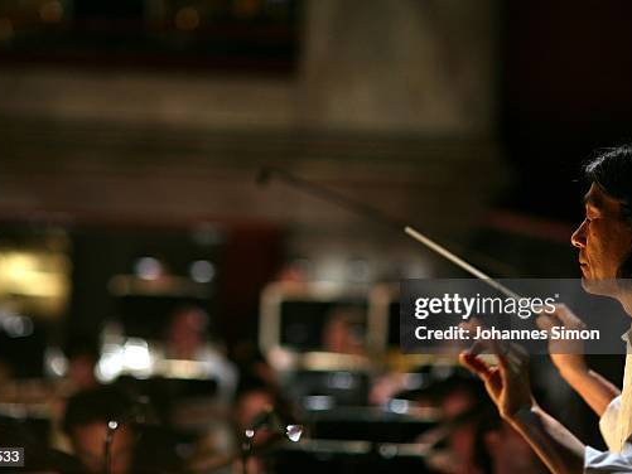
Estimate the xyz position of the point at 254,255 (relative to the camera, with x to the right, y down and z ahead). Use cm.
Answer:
(-61, 18, 1370)

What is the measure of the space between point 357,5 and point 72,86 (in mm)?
2570

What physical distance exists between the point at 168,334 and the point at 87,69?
2597mm

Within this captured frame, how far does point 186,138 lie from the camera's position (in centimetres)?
1204

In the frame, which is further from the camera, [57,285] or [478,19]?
[57,285]

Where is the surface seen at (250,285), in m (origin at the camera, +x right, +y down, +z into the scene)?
(-0.64, 0.47, 13.67)

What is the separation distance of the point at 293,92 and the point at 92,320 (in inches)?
138

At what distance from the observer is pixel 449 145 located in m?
11.9

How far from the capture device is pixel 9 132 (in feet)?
39.4

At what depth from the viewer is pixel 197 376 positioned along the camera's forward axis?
920 cm

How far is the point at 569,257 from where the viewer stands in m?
5.30

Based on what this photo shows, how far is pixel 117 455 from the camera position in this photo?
5125mm

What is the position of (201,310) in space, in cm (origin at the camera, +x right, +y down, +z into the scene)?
(-115, 74, 1400)

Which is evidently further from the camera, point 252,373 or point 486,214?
point 486,214

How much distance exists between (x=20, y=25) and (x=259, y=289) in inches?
134

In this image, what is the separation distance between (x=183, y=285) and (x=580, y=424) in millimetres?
8987

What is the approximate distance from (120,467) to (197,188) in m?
7.11

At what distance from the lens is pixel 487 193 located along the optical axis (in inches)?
468

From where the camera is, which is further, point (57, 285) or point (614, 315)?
point (57, 285)

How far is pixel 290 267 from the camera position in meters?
13.6

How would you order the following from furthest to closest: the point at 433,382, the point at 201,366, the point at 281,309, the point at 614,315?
the point at 281,309
the point at 201,366
the point at 433,382
the point at 614,315

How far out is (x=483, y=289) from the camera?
144 inches

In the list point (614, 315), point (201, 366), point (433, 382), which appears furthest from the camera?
point (201, 366)
